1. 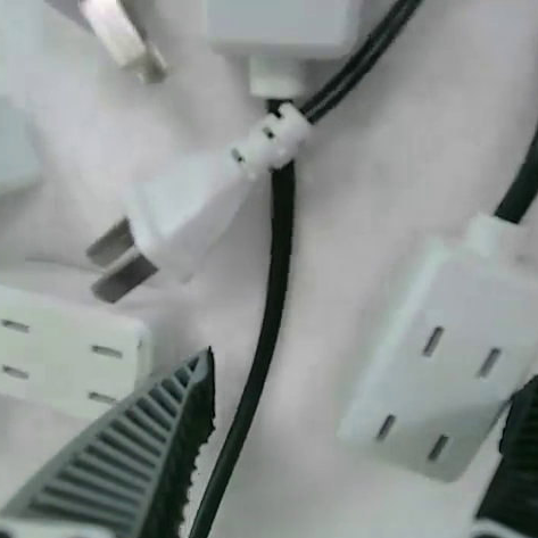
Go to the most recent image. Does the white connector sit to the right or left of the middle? Right.
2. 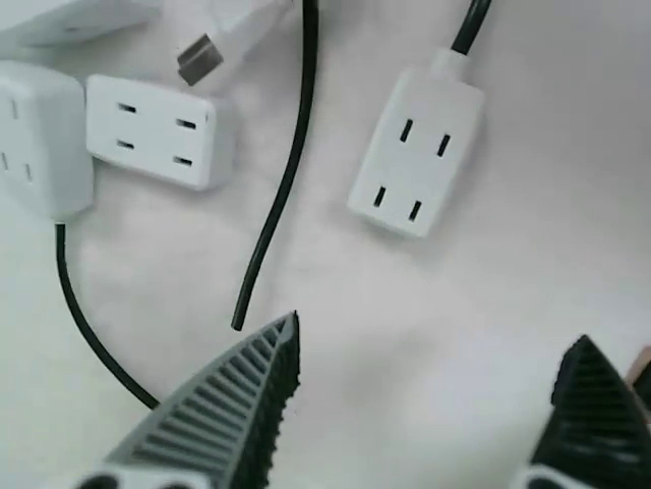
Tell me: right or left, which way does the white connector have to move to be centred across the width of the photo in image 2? Right.
